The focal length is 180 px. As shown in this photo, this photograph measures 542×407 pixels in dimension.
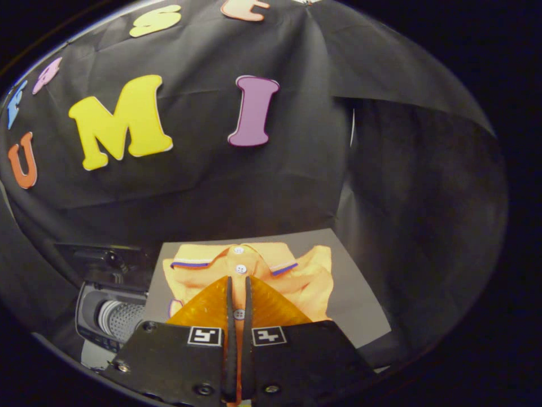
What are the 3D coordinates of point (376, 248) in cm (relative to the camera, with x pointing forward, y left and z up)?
(56.2, -39.2, -18.1)

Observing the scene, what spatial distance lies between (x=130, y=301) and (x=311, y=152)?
2.822ft

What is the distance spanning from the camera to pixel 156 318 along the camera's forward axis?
17.8 cm

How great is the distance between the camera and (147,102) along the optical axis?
1.181 feet

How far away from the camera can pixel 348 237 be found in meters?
0.707

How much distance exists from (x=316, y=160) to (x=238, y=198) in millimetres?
333

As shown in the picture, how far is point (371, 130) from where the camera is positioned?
0.468m

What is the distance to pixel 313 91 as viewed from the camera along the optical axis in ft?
1.635

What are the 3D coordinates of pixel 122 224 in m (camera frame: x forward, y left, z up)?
(0.559, 0.606, -0.098)

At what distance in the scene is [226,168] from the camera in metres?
0.604

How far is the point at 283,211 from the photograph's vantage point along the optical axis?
2.420ft

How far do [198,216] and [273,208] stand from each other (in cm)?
29.8

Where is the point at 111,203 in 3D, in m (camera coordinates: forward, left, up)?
(0.499, 0.607, 0.002)

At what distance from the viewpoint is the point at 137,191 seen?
1.710 ft

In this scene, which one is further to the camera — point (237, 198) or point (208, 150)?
point (237, 198)

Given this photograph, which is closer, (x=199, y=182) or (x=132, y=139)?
(x=132, y=139)

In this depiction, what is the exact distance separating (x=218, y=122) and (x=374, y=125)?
492mm

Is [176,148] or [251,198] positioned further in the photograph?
[251,198]

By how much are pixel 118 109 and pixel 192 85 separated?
0.250 m

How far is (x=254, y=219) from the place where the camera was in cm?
72.8

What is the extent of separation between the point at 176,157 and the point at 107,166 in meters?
0.264
